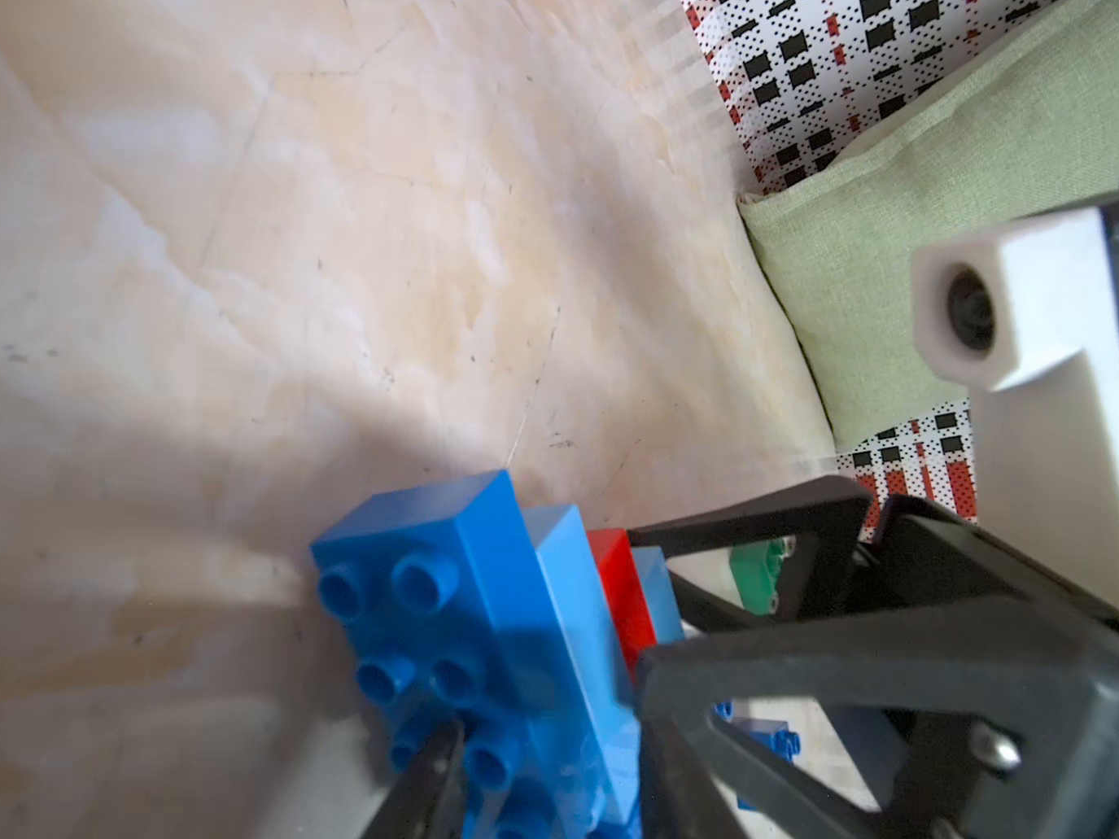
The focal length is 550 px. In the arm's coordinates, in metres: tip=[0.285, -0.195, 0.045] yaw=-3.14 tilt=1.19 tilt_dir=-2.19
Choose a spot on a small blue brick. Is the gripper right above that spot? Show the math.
Small blue brick: pixel (657, 558)
Spot straight below the gripper: (549, 747)
Gap right in the image ≈ 0.054 m
Gap up in the image ≈ 0.039 m
Image right, in the arm's axes = (cos(yaw), sin(yaw)) = (cos(-3.14), sin(-3.14)) = (-1.000, -0.002)
Image up, in the arm's axes = (-sin(yaw), cos(yaw)) = (0.002, -1.000)
Move = gap right * image right + gap up * image up = 0.054 * (-1.000, -0.002) + 0.039 * (0.002, -1.000) = (-0.054, -0.039) m
Goal = tip + move = (0.285, -0.195) + (-0.054, -0.039) = (0.231, -0.234) m
Distance to move = sqrt((-0.054)^2 + (-0.039)^2) = 0.067 m
Lined up (within 0.02 m)? 0.067 >= 0.02, so no
